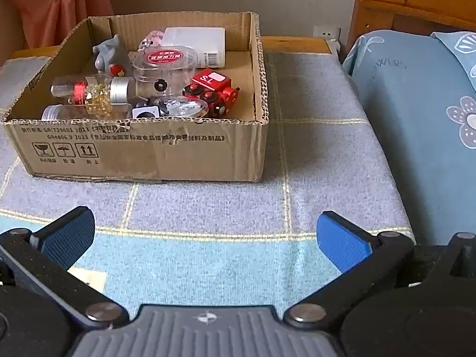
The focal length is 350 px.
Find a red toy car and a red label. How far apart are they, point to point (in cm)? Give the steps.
Red toy car: pixel (209, 86), depth ≈ 37.4 cm
Red label: pixel (163, 56), depth ≈ 40.4 cm
Difference in the image plane ≈ 6.8 cm
Depth difference = 40.4 - 37.4 = 3.0 cm
Distance = √(difference in the image plane² + depth difference²) = √(6.8² + 3.0²) = 7.4 cm
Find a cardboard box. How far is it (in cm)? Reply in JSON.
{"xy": [132, 149], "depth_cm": 30.7}
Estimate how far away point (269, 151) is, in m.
0.368
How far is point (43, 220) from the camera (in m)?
0.306
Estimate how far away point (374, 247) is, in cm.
8.7
